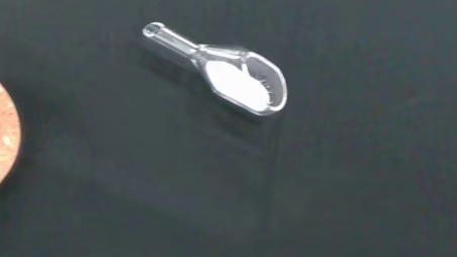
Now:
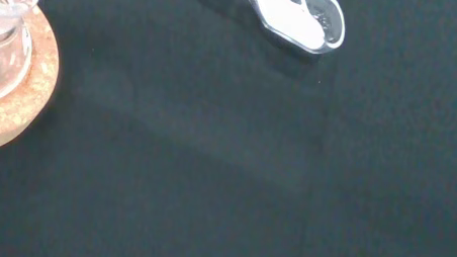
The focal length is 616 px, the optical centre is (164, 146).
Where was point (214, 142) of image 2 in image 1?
[167, 199]
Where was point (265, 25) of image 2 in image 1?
[214, 91]
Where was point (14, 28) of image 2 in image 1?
out of view
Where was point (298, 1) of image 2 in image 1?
[242, 69]
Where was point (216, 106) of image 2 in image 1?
[169, 166]
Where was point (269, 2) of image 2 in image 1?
[217, 70]
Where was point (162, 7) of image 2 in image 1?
[118, 78]
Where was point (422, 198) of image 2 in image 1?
[363, 245]
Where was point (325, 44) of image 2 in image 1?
[268, 107]
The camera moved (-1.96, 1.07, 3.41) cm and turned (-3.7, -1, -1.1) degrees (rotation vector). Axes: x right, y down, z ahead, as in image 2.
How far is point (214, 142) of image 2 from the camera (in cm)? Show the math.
Same point in image 1: (167, 199)
Lens distortion: small
Without the rotation = (167, 199) rotated by (3.7, 1, 1.1) degrees = (177, 159)
Disparity in x = 177 - 214 = -37 px
Pixels from centre = 177 - 164 = 13 px
Depth = (focal length × move right - pixels from centre × move ahead) / disparity = (616 × (-1.96) - 13 × 3.41) / (-37) = (-1207.36 - 44.33) / (-37) = -1251.69 / (-37) = 33.8 cm
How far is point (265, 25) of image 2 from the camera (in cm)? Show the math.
Same point in image 1: (214, 91)
Lens distortion: small
Without the rotation = (214, 91) rotated by (3.7, 1, 1.1) degrees = (227, 52)
Disparity in x = 227 - 265 = -38 px
Pixels from centre = 227 - 164 = 63 px
Depth = (focal length × move right - pixels from centre × move ahead) / disparity = (616 × (-1.96) - 63 × 3.41) / (-38) = (-1207.36 - 214.83) / (-38) = -1422.19 / (-38) = 37.4 cm
